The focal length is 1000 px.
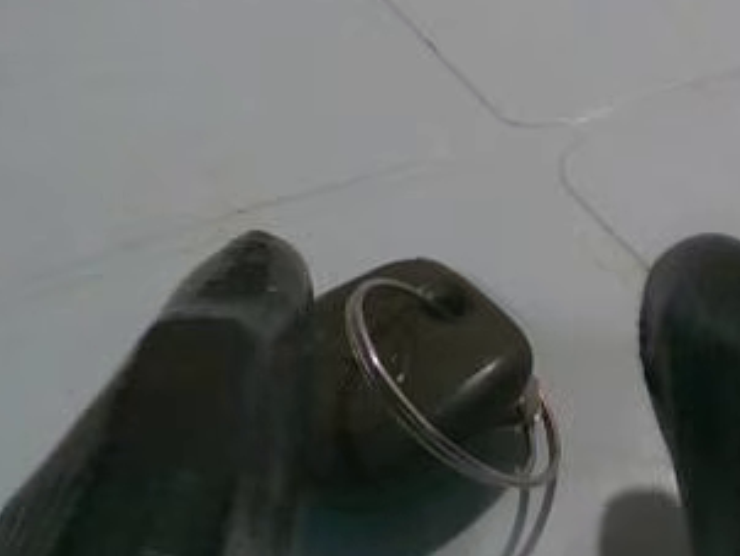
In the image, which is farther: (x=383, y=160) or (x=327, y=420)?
(x=383, y=160)

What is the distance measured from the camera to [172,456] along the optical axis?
0.219 ft

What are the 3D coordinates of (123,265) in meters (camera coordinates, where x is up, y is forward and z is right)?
(0.002, 0.149, -0.037)

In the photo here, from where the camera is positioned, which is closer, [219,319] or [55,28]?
[219,319]

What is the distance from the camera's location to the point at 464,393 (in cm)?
10.6

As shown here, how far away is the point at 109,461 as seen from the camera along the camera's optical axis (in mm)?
68

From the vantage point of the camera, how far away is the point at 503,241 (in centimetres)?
14.4

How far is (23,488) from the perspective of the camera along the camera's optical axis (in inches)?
2.77

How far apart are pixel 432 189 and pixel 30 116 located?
77mm

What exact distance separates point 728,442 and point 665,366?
1.9 cm

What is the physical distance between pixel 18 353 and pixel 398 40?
90 millimetres

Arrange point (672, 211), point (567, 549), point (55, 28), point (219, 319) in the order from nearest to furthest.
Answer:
point (219, 319)
point (567, 549)
point (672, 211)
point (55, 28)

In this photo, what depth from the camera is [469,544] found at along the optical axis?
10.9cm

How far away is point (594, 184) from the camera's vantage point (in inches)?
5.90

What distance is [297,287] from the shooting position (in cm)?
9.9

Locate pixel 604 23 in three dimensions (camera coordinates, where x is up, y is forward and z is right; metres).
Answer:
(0.048, 0.179, 0.044)

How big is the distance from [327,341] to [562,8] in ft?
0.338
